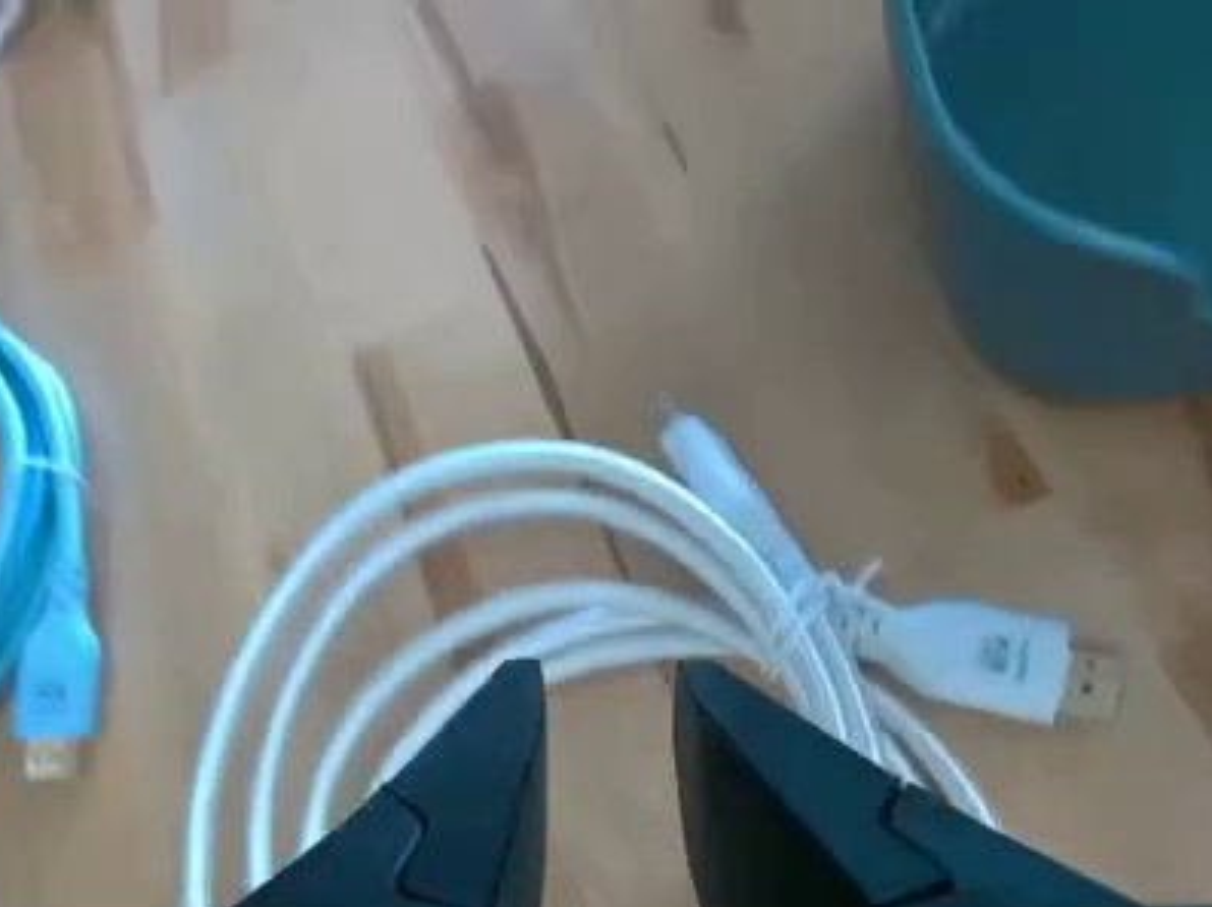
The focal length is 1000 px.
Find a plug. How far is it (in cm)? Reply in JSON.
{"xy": [62, 661], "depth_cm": 25.1}
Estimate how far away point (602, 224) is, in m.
0.255
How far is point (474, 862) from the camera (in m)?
0.064
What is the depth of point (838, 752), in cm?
8.3
